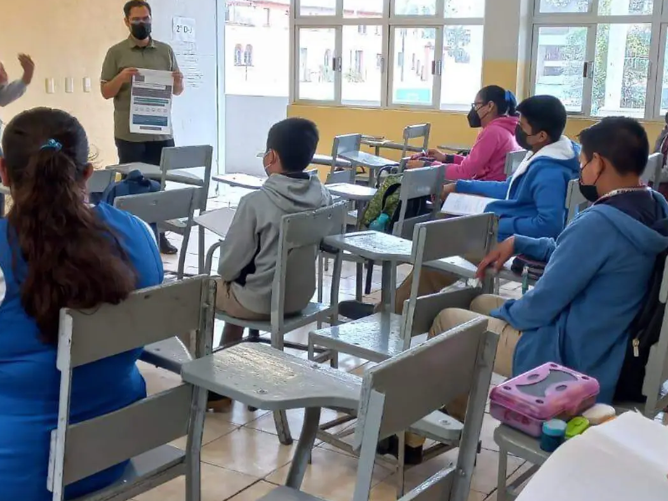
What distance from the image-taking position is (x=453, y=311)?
98.5 inches

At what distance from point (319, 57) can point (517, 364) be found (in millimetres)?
6396

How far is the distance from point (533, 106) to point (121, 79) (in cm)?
272

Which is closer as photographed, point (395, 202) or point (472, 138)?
point (395, 202)

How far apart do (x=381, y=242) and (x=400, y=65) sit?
194 inches

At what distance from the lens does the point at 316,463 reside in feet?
8.72

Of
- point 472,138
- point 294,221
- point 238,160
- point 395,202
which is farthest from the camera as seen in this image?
point 238,160

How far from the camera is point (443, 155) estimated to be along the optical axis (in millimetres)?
5164

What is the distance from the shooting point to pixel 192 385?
1.74 m

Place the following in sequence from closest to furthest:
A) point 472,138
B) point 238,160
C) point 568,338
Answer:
1. point 568,338
2. point 472,138
3. point 238,160

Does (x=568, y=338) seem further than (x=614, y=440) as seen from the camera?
Yes

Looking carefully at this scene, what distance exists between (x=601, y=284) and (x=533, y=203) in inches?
48.6

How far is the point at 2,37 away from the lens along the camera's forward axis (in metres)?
6.42

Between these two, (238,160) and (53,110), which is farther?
(238,160)

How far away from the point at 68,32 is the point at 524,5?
3.85 metres

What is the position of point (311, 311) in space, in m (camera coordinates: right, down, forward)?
(-0.08, 0.22, 2.96)

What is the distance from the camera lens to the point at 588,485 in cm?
117

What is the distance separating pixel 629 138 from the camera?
7.04 feet

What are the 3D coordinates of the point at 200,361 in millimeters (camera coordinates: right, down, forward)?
(-258, 217, 1616)

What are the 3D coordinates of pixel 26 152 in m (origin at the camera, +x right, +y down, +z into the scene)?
(-0.59, -0.19, 1.61)

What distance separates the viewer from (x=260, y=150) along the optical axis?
29.7 ft

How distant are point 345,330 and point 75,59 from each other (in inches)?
207

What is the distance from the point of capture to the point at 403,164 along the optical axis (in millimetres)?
4997
